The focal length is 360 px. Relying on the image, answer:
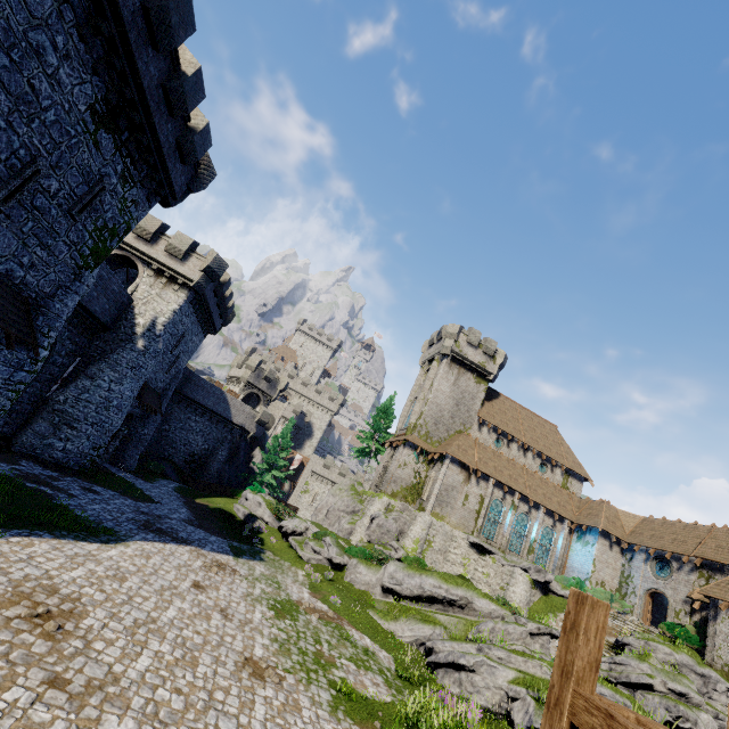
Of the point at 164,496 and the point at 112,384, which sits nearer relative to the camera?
the point at 112,384

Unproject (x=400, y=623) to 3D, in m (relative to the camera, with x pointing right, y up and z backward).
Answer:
(1.91, -13.80, -19.41)

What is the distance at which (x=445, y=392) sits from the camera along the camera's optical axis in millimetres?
39438

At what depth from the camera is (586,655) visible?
4.49 meters

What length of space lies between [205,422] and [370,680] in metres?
35.2

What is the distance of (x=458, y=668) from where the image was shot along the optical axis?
15320 mm

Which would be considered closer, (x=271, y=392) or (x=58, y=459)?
(x=58, y=459)

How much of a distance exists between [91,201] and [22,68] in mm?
4796

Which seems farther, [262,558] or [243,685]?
[262,558]

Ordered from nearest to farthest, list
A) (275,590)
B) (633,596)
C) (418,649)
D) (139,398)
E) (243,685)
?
(243,685), (275,590), (418,649), (139,398), (633,596)

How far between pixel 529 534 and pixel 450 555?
8921 millimetres

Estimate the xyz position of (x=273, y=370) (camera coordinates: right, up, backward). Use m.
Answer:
(-12.74, -0.88, -51.28)

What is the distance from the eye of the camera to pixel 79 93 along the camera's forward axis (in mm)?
11352

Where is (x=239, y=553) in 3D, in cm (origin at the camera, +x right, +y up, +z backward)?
(-696, -1052, -2034)

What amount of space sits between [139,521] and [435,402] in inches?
1111

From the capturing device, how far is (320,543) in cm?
2505

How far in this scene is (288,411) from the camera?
65125 mm

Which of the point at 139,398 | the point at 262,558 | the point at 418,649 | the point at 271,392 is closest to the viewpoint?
the point at 418,649

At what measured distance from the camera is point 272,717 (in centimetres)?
817

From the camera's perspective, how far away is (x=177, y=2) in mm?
11633

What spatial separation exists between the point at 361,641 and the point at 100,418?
2016 centimetres

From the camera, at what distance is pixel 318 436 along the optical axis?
229 feet

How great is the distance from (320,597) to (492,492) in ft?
69.6
